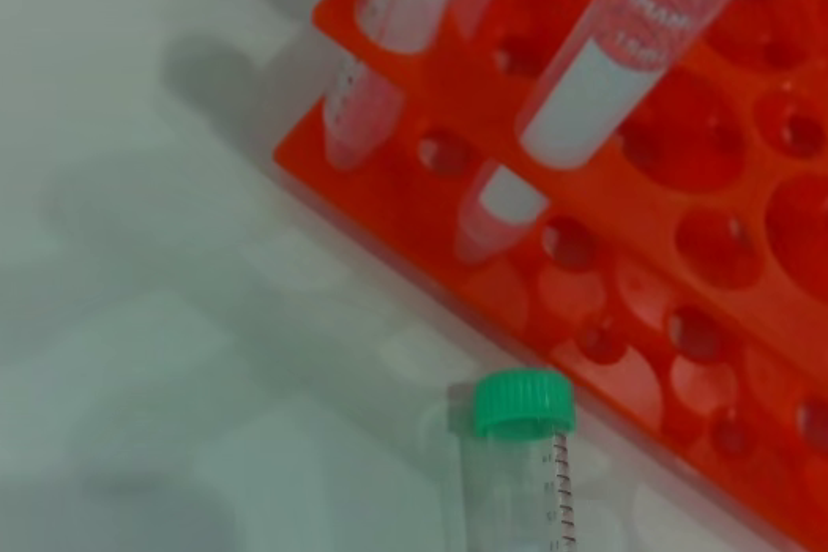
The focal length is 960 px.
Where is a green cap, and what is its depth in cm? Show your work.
Position in the image: (521, 404)
Endpoints: (475, 404), (573, 404)
Size in pixels = 573 − 475 = 98 px
Actual size ≈ 2.0 cm
Distance = focal length × actual size ÷ size in pixels = 960 × 2.0 ÷ 98 = 19.6 cm
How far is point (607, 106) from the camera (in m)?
0.157
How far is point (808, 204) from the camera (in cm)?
23.9
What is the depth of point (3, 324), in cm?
19.6
